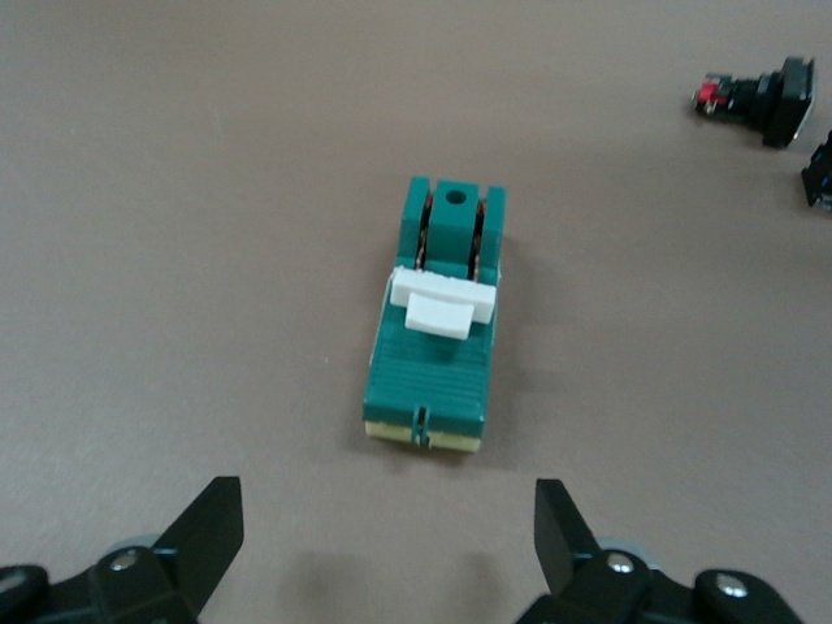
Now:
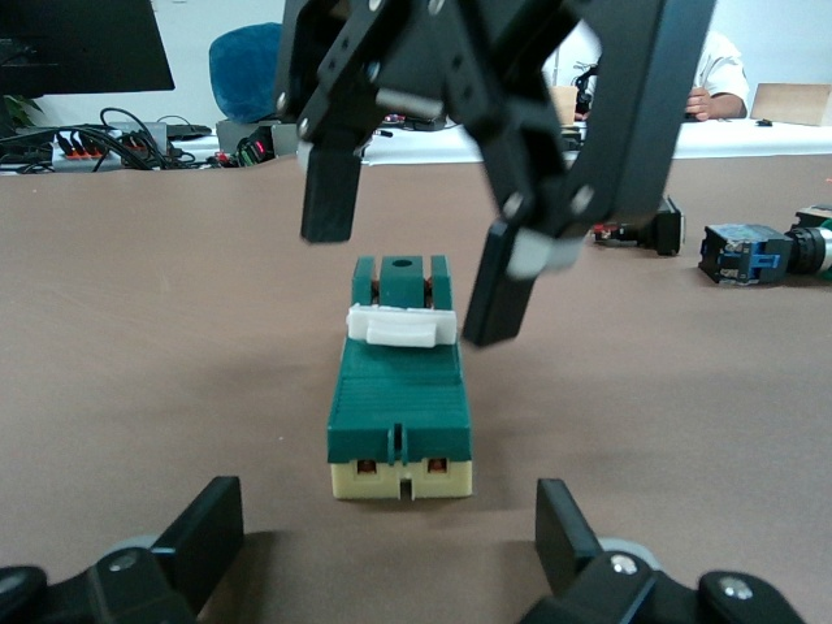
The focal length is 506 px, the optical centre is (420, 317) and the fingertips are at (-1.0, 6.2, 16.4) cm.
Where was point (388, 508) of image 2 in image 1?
[408, 451]
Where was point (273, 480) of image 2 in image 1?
[317, 406]
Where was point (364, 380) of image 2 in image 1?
[401, 346]
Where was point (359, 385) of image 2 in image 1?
[395, 353]
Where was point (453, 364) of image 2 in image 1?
[484, 340]
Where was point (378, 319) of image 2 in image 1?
[420, 292]
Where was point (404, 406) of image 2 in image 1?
[432, 386]
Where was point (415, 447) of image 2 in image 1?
[435, 424]
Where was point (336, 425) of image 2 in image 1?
[370, 398]
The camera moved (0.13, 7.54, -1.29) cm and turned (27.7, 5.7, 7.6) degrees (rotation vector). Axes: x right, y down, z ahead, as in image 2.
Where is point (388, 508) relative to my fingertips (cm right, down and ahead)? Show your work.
Same point in image 1: (408, 451)
Lens distortion: small
With the camera's turn undone = (408, 451) rotated by (-27.7, -5.7, -7.6) degrees = (388, 787)
Shift in y = 787 − 508 = 279 px
Pixels from centre = 787 − 317 = 470 px
Depth = (focal length × move down − pixels from centre × move ahead) / shift = (506 × 7.54 − 470 × (-1.29)) / 279 = (3815.24 − (-606.3)) / 279 = 4421.54 / 279 = 15.8 cm
Right of the camera = (x − centre x) × depth / focal length = (388 − 420) × 15.8 / 506 = -1.0 cm
Down from the camera = (y − centre y) × depth / focal length = (508 − 317) × 15.8 / 506 = 6.0 cm
Offset = (right, down, depth) − fingertips = (-1.0, 6.0, 15.8) − (-1.0, 6.2, 16.4) = (0.0, -0.2, -0.6) cm
If I closed now, would that point be between the fingertips? yes
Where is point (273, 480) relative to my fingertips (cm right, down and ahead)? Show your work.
Same point in image 1: (317, 406)
Lens distortion: small
With the camera's turn undone = (317, 406) rotated by (-27.7, -5.7, -7.6) degrees = (264, 738)
Shift in y = 738 − 480 = 258 px
Pixels from centre = 738 − 317 = 421 px
Depth = (focal length × move down − pixels from centre × move ahead) / shift = (506 × 7.54 − 421 × (-1.29)) / 258 = (3815.24 − (-543.09)) / 258 = 4358.33 / 258 = 16.9 cm
Right of the camera = (x − centre x) × depth / focal length = (273 − 420) × 16.9 / 506 = -4.9 cm
Down from the camera = (y − centre y) × depth / focal length = (480 − 317) × 16.9 / 506 = 5.4 cm
Offset = (right, down, depth) − fingertips = (-4.9, 5.4, 16.9) − (-1.0, 6.2, 16.4) = (-3.9, -0.8, 0.5) cm
If I closed now, would that point be between the fingertips? maybe
